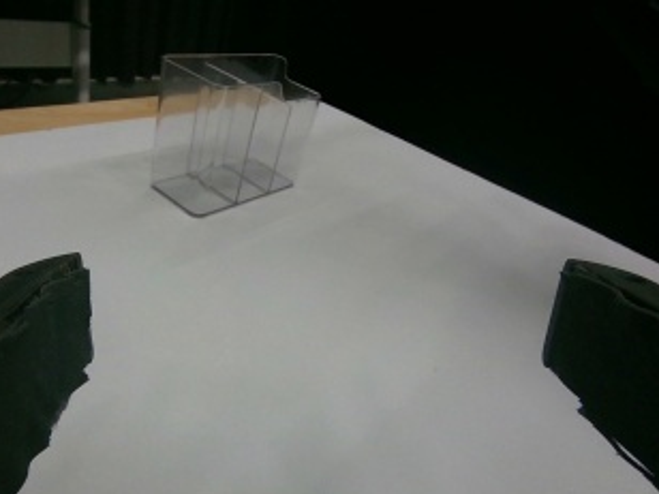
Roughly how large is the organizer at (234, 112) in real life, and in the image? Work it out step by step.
Actual size: about 12.0 cm
Opposite edges: (236, 54), (236, 204)
Apparent size = 204 - 54 = 150 px
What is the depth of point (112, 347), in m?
0.236
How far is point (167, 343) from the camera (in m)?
0.247
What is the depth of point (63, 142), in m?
0.403
